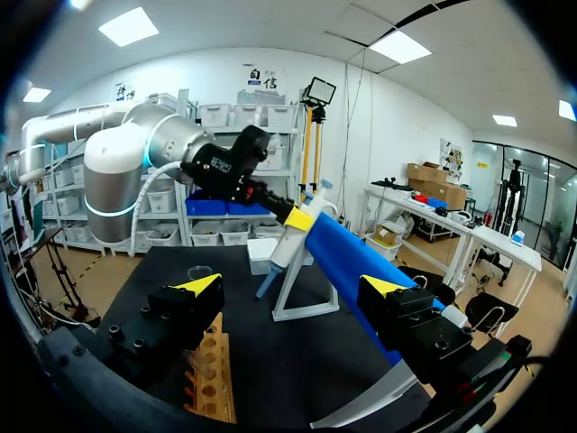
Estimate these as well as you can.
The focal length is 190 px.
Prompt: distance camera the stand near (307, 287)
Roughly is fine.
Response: 52 cm

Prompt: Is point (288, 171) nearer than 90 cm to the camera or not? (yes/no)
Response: no

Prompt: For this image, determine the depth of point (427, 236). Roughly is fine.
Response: 258 cm

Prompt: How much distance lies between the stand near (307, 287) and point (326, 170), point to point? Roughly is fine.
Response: 218 cm

